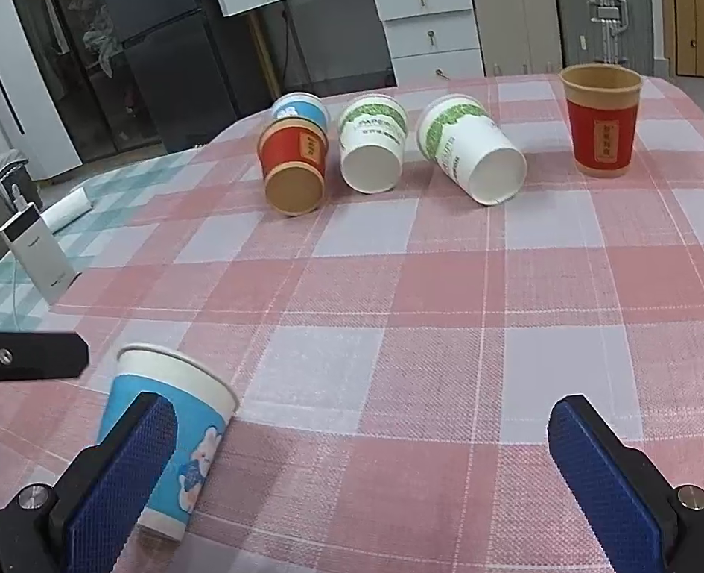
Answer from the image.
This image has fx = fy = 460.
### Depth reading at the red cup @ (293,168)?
38.9cm

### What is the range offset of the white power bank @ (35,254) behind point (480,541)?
40.7cm

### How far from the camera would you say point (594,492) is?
8.3cm

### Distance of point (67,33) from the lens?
190.6cm

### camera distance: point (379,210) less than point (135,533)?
No

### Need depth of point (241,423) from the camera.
25.6cm

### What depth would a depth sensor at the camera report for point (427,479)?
20.3cm

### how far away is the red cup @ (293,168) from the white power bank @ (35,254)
47.8cm

